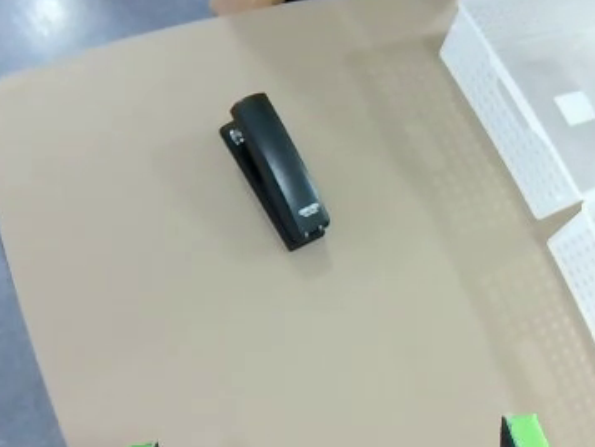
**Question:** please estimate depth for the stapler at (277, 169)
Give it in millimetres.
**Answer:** 435 mm

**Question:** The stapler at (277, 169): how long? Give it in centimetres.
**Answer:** 11.7 cm

